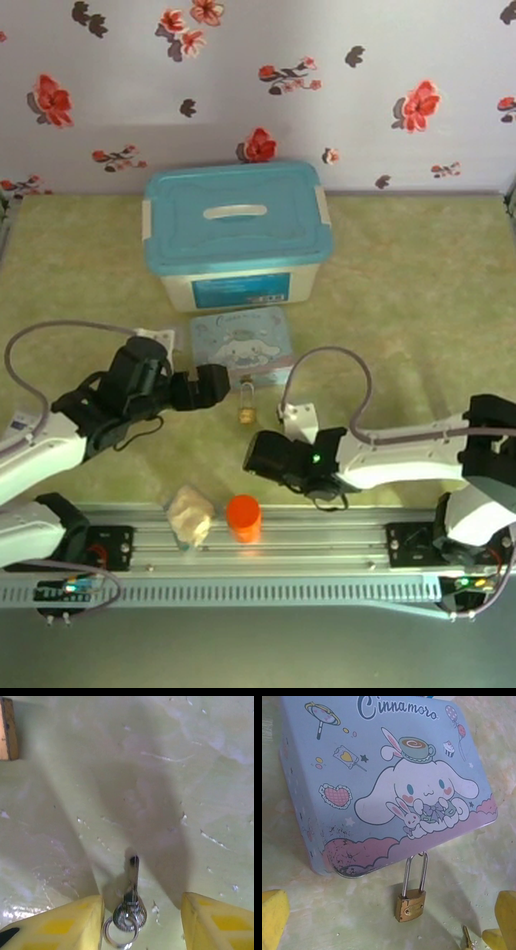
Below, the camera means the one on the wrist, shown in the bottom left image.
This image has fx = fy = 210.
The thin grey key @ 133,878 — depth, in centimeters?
Looks like 9.7 centimeters.
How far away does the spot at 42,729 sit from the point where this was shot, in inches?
Roughly 4.2 inches from the viewpoint.
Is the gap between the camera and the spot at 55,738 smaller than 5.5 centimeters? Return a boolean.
false
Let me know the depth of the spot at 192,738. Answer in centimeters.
Roughly 10.0 centimeters from the viewpoint.
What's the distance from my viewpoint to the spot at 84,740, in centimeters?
I'd estimate 10.4 centimeters.
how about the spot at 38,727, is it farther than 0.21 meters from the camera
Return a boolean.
false
